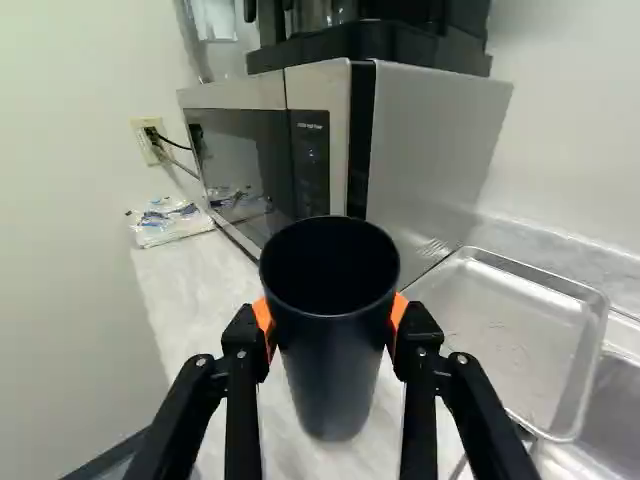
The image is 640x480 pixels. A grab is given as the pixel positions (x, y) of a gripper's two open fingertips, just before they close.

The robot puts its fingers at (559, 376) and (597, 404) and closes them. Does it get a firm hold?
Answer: Yes

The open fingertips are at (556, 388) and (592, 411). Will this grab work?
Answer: Yes

